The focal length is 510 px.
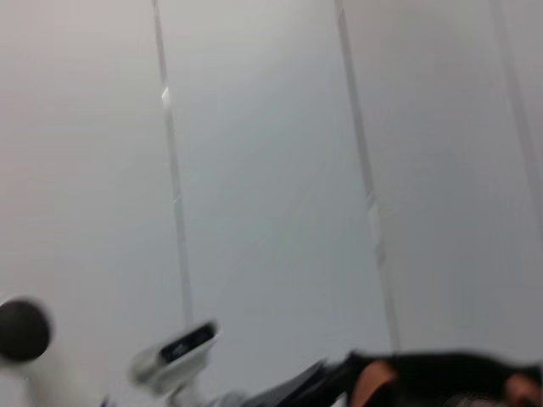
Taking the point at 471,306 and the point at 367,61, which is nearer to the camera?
the point at 471,306

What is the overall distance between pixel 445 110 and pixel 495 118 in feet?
0.321

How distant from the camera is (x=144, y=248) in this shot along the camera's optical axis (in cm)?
90.0

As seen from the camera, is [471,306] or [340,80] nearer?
[471,306]

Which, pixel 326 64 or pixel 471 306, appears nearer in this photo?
pixel 471 306

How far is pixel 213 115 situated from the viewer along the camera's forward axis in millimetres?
983

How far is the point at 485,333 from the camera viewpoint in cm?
81.4

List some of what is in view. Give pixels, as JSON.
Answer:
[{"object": "bag", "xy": [442, 373]}]

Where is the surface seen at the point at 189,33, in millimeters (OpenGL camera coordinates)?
(-170, 334, -1006)

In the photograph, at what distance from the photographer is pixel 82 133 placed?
91.5 centimetres

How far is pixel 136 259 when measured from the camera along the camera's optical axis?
89.3 centimetres

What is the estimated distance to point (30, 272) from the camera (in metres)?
0.845

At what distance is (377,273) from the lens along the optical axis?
0.998m

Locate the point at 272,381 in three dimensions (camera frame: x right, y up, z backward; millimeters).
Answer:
(-8, -311, -905)

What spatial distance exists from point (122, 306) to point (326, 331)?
14.37 inches

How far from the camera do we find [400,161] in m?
0.973

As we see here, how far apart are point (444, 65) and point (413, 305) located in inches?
17.08

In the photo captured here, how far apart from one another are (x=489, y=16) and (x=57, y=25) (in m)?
0.755
